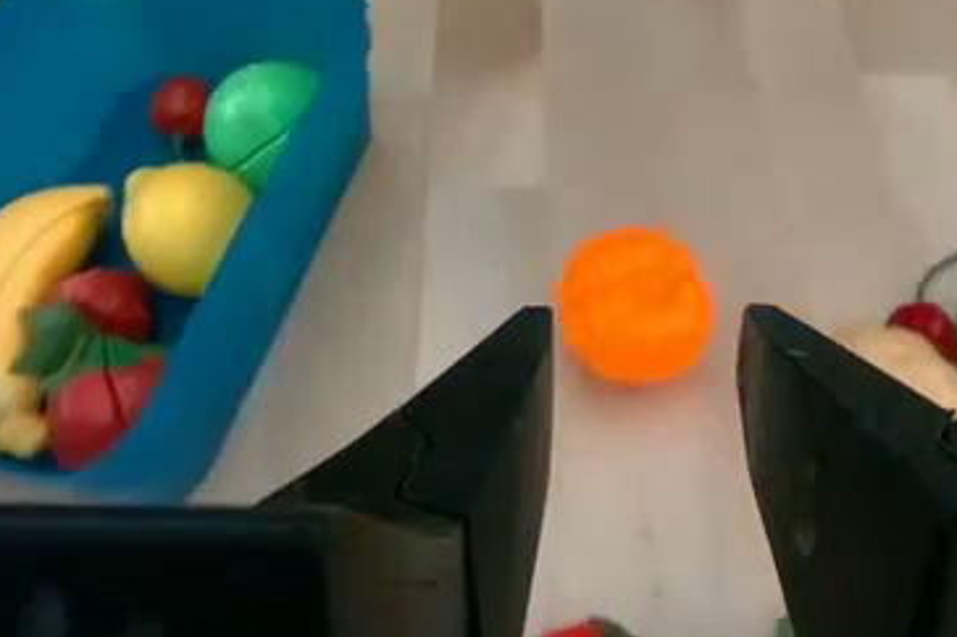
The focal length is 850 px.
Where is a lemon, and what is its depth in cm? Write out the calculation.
Pixel: (185, 198)
Opposite edges: (147, 275), (202, 164)
Span in the image = sqrt((202 - 147)**2 + (275 - 164)**2) = 124 px
Real span ~ 4.0 cm
Depth = focal length * real span / span in the image = 850 * 4.0 / 124 = 27.4 cm
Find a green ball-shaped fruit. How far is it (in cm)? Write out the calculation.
Pixel: (261, 98)
Opposite edges: (222, 167), (280, 64)
Span in the image = sqrt((280 - 222)**2 + (167 - 64)**2) = 118 px
Real span ~ 4.2 cm
Depth = focal length * real span / span in the image = 850 * 4.2 / 118 = 30.3 cm
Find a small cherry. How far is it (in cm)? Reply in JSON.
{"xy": [921, 317], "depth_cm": 28.6}
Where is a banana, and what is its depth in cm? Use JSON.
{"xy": [27, 248], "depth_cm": 27.6}
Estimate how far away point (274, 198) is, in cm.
25.8
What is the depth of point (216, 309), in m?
0.23
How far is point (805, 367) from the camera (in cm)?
8.3
